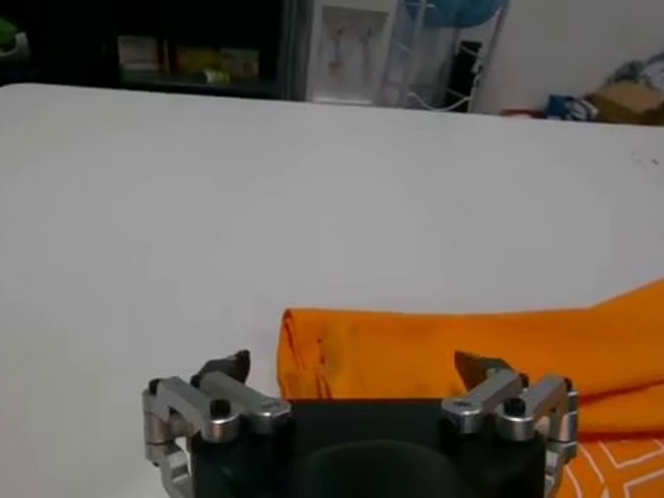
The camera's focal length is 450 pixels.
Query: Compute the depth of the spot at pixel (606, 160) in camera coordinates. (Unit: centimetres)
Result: 60.7 centimetres
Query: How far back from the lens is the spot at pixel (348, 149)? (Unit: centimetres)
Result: 51.3 centimetres
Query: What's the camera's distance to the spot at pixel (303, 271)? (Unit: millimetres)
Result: 327 millimetres
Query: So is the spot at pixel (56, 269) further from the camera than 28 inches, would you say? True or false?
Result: false
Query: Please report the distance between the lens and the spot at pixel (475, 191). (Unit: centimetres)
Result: 47.3 centimetres
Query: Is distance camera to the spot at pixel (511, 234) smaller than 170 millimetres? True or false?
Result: false
